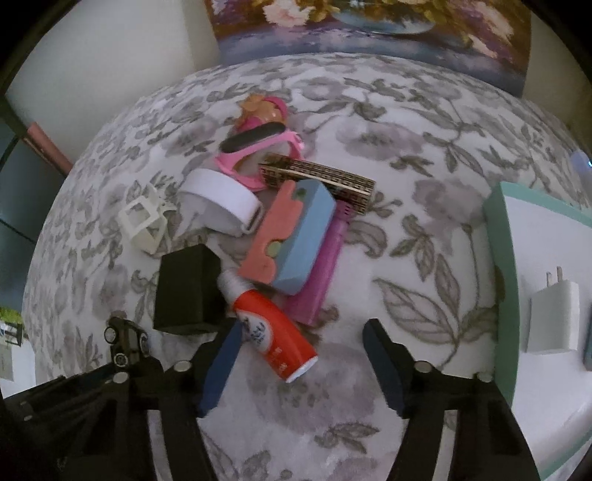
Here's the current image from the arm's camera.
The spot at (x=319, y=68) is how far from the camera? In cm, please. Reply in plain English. Around 24.3 cm.
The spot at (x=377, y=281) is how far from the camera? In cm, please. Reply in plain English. Around 13.2 cm.
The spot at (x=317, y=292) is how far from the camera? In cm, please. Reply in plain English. Around 12.8 cm.
